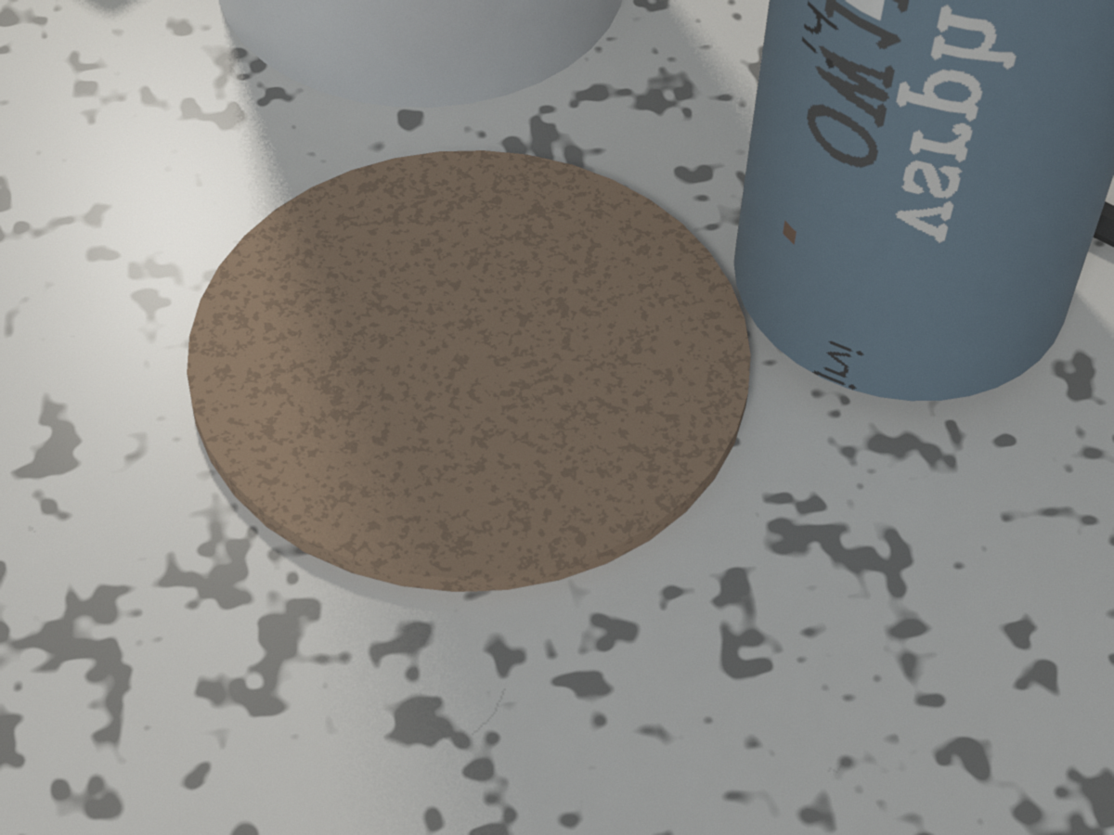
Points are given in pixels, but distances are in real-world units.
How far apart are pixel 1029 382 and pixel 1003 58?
0.088 m

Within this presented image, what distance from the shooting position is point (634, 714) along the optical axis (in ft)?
1.039

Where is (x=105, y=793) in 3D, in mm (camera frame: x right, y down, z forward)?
(-69, 57, 306)

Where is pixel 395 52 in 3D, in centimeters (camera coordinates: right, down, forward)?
(-3.1, -7.1, 39.2)

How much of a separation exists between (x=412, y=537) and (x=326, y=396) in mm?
34

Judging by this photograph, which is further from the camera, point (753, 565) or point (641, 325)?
point (641, 325)

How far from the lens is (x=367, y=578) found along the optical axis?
0.332m

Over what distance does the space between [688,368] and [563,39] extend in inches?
3.39

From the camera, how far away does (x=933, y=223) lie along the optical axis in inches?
12.47

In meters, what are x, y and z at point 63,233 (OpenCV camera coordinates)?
(-0.093, -0.035, 0.379)

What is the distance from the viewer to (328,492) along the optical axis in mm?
338

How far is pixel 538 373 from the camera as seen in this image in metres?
0.355

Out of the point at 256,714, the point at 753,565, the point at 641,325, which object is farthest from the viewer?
the point at 641,325

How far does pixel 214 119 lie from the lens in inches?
15.73

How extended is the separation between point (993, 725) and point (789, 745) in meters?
0.033

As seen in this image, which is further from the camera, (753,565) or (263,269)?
(263,269)

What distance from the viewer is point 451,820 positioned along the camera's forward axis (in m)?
0.304

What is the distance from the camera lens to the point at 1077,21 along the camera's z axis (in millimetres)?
286

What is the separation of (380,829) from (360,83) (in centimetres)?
16.2

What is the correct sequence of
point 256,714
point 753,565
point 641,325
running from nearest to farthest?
1. point 256,714
2. point 753,565
3. point 641,325

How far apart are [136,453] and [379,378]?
0.044m

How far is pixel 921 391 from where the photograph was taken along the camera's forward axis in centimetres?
34.9

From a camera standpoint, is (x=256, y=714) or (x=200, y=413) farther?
(x=200, y=413)
